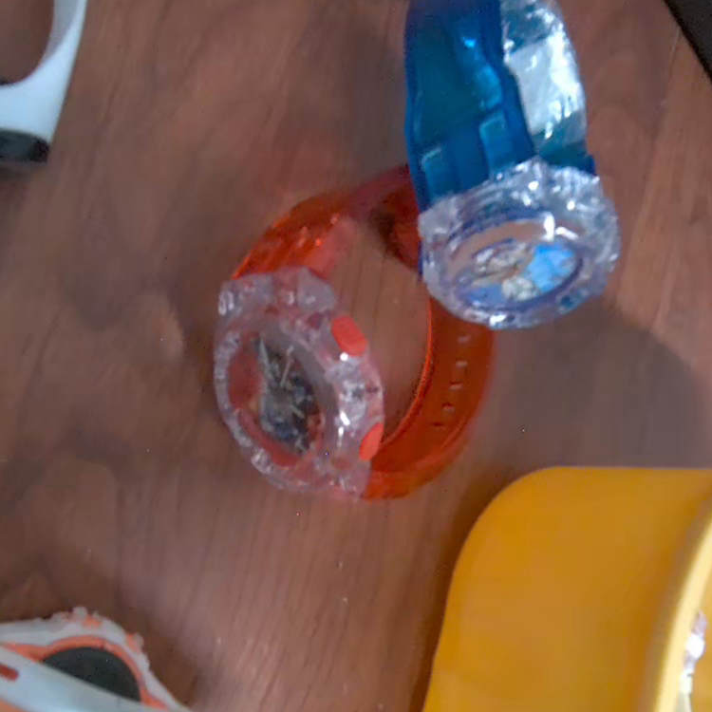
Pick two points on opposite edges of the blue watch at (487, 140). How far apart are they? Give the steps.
Physical size ≈ 3.5 cm
Opposite edges: (409, 160), (585, 116)
Size in the image = √((585 − 409)² + (160 − 116)²) = 181 px
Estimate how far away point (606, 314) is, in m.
0.210
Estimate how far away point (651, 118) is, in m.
0.218
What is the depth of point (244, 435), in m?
0.122
